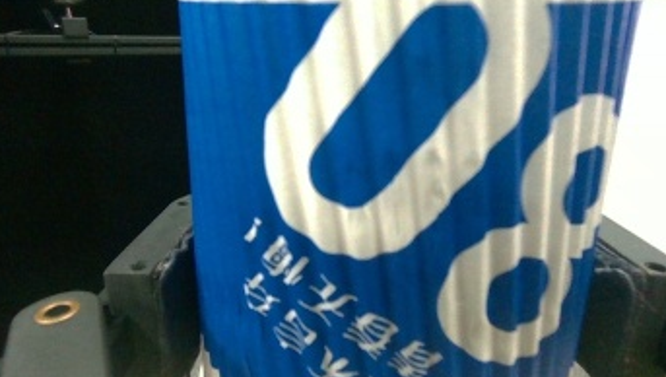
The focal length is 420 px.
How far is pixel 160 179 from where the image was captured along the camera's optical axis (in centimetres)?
104.2

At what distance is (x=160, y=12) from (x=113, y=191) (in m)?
0.42

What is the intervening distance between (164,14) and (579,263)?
3.487 ft

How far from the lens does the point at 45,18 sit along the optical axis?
0.84m

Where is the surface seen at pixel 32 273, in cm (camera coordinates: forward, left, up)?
(91.9, 65.8, -18.5)

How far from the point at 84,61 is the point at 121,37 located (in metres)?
0.09

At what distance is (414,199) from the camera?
0.05m

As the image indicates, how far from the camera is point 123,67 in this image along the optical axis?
915 millimetres

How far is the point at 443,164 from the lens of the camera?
0.05 m

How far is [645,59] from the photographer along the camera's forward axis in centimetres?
139.2

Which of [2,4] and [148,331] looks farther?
[2,4]

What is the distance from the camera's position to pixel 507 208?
53 millimetres

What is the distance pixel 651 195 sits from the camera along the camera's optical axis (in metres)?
1.43

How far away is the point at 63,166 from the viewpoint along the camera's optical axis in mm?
909

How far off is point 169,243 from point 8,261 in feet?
3.46

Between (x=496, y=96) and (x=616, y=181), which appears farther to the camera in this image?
(x=616, y=181)

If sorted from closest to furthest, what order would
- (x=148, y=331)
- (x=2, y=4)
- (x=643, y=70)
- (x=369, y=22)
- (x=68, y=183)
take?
(x=369, y=22), (x=148, y=331), (x=2, y=4), (x=68, y=183), (x=643, y=70)

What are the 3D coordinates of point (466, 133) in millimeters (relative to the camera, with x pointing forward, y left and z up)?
(49, -16, 6)

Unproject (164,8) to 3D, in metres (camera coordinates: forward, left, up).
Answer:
(0.949, 0.380, 0.404)

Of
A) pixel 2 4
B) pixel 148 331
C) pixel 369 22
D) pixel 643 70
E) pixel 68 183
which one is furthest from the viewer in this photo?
pixel 643 70

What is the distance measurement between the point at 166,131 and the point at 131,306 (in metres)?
1.03

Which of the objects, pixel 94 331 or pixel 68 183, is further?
pixel 68 183

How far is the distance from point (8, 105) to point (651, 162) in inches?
71.62
